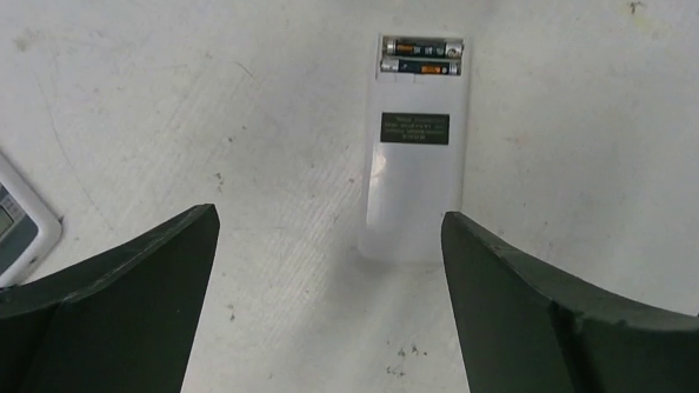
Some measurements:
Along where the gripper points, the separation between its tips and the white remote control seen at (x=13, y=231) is six centimetres.
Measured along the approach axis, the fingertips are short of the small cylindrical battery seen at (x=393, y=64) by thirteen centimetres.
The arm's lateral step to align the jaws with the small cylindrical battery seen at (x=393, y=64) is three centimetres right.
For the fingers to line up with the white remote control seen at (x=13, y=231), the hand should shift twenty centimetres left.
